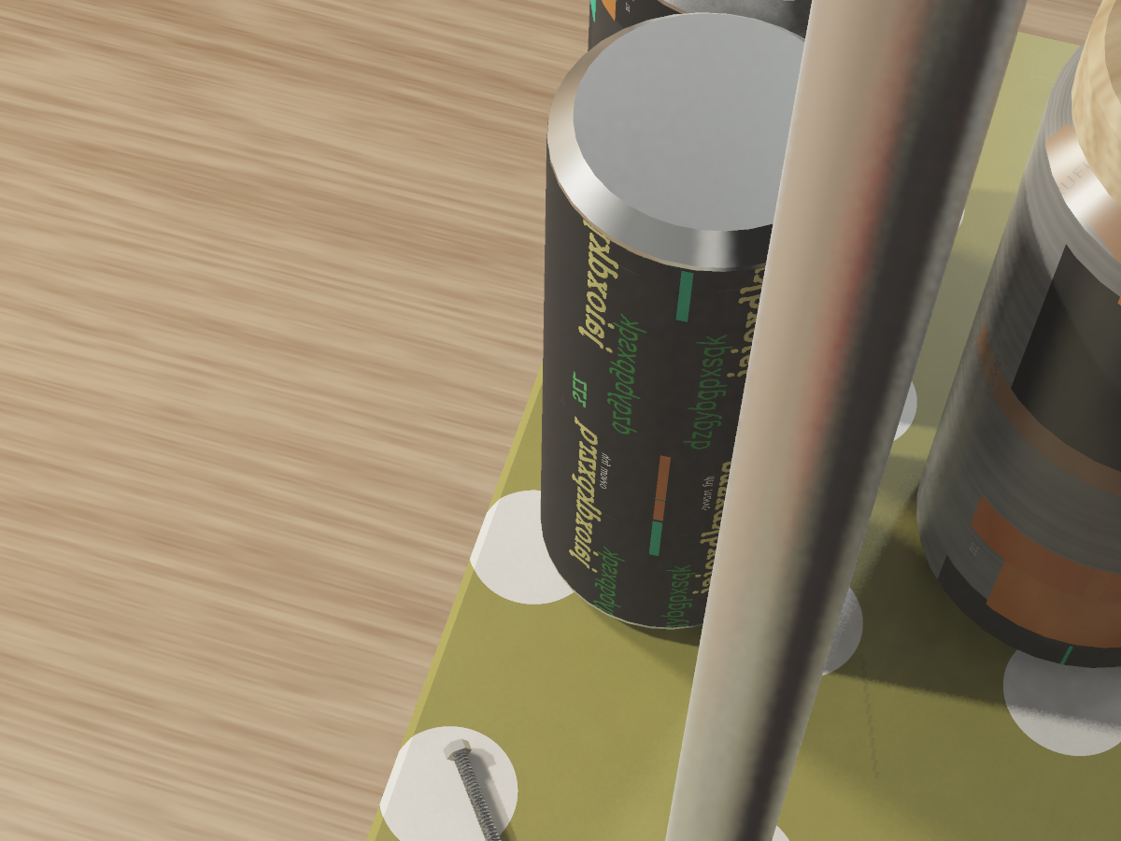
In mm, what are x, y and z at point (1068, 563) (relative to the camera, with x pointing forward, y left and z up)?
(376, -96, -27)

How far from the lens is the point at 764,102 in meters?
0.319

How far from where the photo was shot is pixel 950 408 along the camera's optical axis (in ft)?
1.291

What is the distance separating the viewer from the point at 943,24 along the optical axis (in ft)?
0.518

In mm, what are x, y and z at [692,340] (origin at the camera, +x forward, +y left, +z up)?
(323, -21, 13)

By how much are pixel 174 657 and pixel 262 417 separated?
0.162 metres

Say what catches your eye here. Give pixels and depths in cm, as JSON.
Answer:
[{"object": "bolt", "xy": [472, 787], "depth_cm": 39.4}]

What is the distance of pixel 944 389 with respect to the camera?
0.450m

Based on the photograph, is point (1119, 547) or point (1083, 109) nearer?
point (1083, 109)

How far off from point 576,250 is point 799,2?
0.065m

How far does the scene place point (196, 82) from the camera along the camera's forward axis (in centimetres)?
133.4

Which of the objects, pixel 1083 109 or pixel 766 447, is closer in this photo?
pixel 766 447

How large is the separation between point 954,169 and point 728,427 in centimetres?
17.3

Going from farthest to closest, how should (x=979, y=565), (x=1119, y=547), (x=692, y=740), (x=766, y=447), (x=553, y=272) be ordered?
(x=979, y=565) > (x=1119, y=547) > (x=553, y=272) > (x=692, y=740) > (x=766, y=447)

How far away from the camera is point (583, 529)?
39.2cm

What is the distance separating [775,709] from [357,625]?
0.867 metres

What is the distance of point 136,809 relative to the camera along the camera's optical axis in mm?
1064

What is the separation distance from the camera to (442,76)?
4.397 ft
